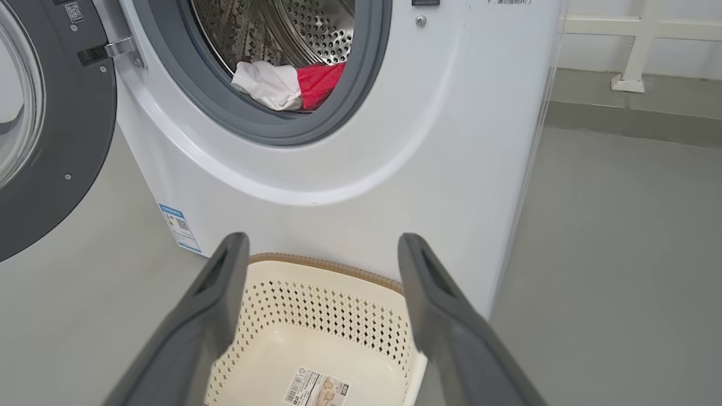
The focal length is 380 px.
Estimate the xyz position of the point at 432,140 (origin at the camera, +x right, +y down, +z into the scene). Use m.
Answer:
(0.066, -0.059, 0.367)

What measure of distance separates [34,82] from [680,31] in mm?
1398

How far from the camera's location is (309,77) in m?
0.490

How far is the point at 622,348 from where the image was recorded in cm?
57.6

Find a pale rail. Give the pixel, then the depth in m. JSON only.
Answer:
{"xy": [665, 30], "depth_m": 1.054}

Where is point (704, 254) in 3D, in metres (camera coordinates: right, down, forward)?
(0.604, 0.091, 0.716)

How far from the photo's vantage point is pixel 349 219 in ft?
1.568

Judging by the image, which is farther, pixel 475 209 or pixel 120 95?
pixel 120 95

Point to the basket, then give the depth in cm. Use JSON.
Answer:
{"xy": [320, 268], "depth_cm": 54.0}

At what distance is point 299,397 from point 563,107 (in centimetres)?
101.1

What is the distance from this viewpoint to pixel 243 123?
0.490m

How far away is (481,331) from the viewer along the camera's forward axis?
0.077 metres

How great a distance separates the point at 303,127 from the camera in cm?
44.9

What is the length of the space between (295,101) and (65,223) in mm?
811

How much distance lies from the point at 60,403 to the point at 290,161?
0.523 metres

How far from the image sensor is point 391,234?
1.512ft

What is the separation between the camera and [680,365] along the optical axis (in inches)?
21.63

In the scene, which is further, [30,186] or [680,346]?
[680,346]

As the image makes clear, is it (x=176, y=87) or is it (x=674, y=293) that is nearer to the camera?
(x=176, y=87)
